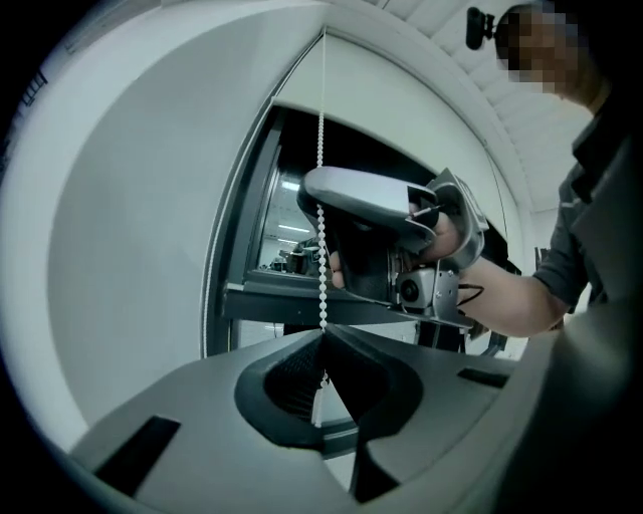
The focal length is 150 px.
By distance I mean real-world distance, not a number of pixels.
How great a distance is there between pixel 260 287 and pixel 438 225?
0.306m

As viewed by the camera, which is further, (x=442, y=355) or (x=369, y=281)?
(x=369, y=281)

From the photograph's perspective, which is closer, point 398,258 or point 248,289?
point 398,258

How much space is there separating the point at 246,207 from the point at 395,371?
1.116ft

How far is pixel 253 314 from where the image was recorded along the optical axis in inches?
11.39

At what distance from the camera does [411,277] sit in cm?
11.9

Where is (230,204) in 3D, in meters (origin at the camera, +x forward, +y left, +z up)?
(0.255, 0.175, 0.097)

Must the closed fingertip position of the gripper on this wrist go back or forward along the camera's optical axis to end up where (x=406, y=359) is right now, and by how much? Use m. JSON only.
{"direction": "back", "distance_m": 0.058}

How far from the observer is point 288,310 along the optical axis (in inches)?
12.25

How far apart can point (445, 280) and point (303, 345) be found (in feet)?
0.413

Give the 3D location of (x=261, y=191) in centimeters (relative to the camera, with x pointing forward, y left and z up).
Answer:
(30.3, 13.2, 13.9)

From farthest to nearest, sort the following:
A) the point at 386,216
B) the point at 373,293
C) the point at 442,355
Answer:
the point at 373,293 > the point at 386,216 > the point at 442,355

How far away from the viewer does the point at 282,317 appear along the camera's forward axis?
307 millimetres

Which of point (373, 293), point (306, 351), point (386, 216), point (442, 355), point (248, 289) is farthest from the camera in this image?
point (248, 289)

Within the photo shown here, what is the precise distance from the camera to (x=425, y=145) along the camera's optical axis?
394 mm

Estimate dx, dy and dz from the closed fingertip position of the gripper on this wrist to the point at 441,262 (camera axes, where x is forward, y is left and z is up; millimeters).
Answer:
(2, -96, 47)

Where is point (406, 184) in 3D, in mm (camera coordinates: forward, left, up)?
(100, -63, 53)

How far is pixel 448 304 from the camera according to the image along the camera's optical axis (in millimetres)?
107

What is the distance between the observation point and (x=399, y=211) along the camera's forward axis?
0.098m

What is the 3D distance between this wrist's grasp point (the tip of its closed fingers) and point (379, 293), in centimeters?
5.8

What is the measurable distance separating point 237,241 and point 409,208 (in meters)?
0.296

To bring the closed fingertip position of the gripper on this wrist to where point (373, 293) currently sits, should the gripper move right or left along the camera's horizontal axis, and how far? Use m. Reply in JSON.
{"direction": "right", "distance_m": 0.041}

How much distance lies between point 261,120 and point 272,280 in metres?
0.381

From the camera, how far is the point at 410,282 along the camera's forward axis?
12.0 cm

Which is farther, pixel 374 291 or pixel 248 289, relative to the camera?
pixel 248 289

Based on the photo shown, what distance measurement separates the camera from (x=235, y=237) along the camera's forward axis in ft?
0.919

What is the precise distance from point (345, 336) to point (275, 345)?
0.040 meters
